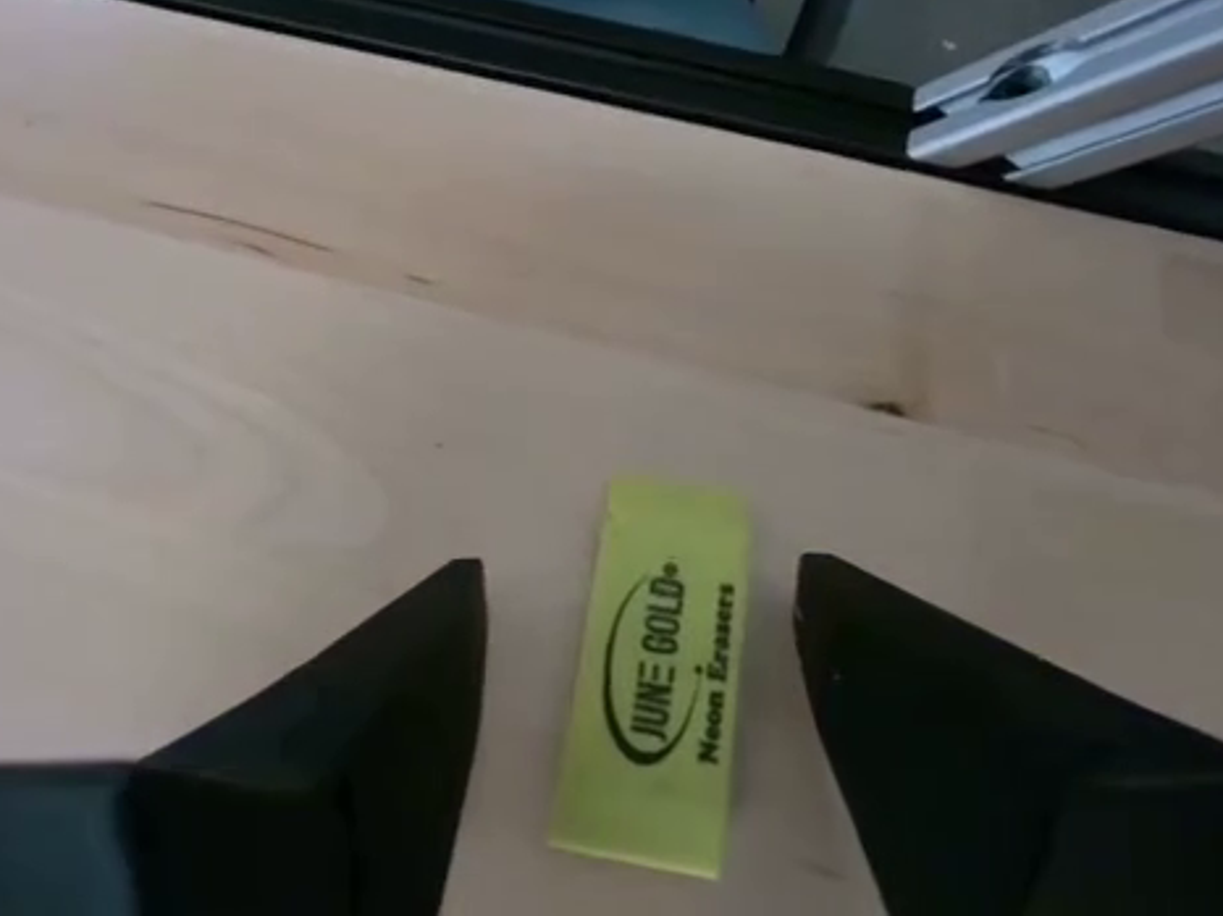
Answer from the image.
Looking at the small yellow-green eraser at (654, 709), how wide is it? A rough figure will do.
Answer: 22 mm
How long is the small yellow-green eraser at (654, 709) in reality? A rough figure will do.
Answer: 53 mm
